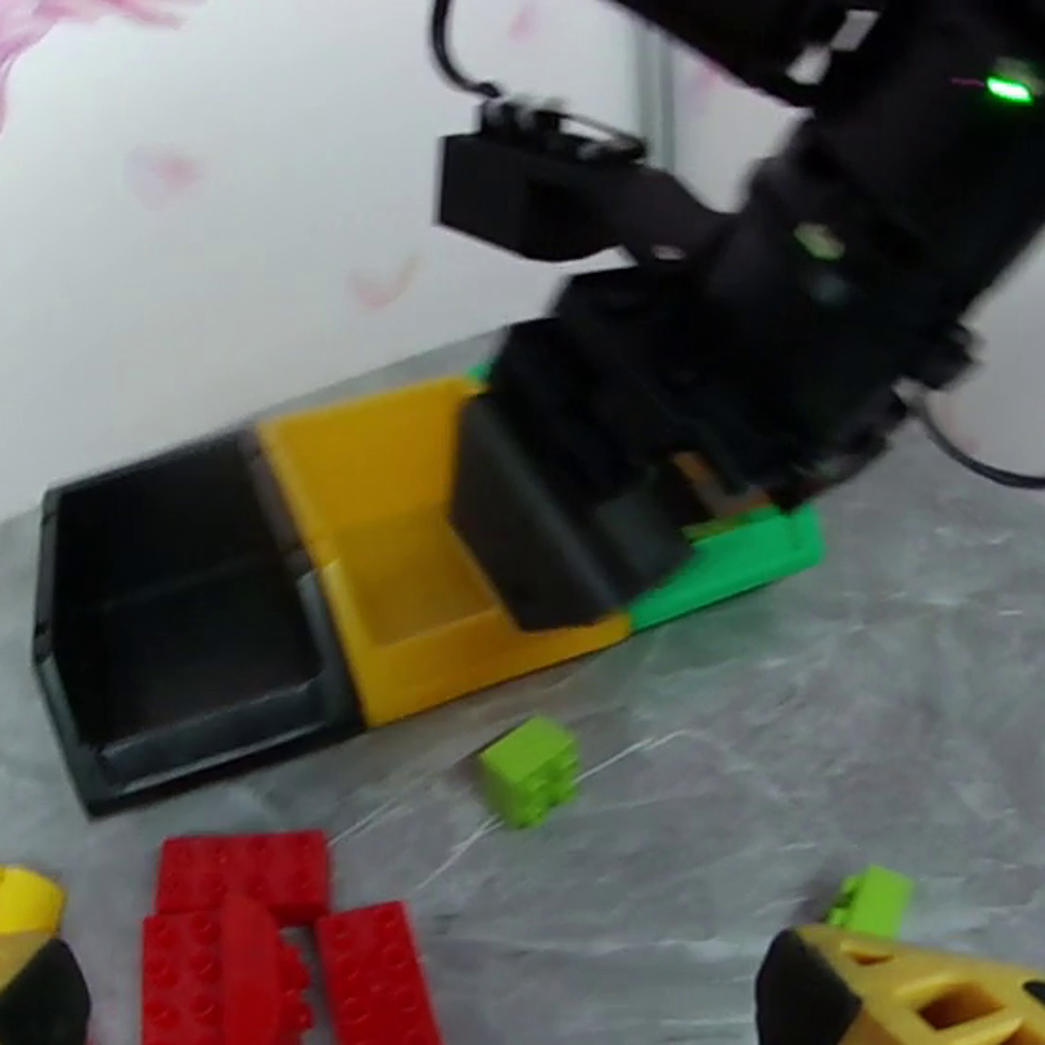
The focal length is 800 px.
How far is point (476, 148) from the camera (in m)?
0.20
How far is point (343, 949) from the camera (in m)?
0.24
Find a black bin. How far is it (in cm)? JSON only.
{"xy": [186, 654], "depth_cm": 39.1}
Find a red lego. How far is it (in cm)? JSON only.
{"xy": [370, 960], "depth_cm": 24.1}
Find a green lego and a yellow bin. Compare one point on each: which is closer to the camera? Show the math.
Green lego: pixel (529, 765), depth ≈ 28.7 cm
Yellow bin: pixel (364, 464), depth ≈ 44.0 cm
Depths: 28.7 < 44.0
Closer to the camera: green lego
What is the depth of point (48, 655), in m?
0.28
